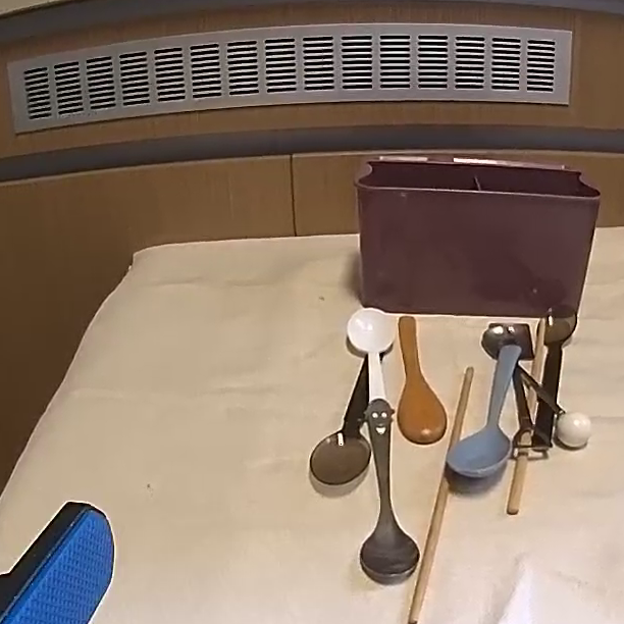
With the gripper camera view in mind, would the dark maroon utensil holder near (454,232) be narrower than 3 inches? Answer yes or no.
No
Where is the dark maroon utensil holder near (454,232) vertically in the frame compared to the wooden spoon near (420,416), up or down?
up
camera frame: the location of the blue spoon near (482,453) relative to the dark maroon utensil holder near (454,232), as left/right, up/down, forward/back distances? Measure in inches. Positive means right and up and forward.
(0.0, -5.5, -4.9)
